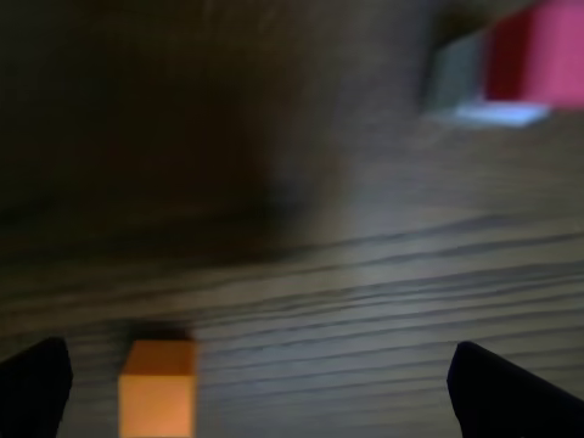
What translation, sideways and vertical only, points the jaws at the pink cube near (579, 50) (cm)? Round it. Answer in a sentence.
The end effector points straight at the pink cube near (579, 50) after shifting 9cm to the right and 7cm up.
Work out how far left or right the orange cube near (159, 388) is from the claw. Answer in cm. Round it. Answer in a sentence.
With respect to the gripper tips, the lateral displacement of the orange cube near (159, 388) is 3cm to the left.
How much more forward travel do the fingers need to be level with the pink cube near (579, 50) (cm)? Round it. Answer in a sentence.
In the pointing direction, the distance still to close between the jaws and the pink cube near (579, 50) is 5cm.
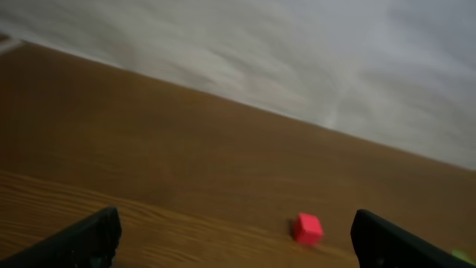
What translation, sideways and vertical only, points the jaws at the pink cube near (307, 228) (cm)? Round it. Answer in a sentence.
The end effector points straight at the pink cube near (307, 228) after shifting 9cm to the right and 17cm down.
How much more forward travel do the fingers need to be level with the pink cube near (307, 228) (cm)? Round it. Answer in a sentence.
In the pointing direction, the distance still to close between the jaws and the pink cube near (307, 228) is 15cm.
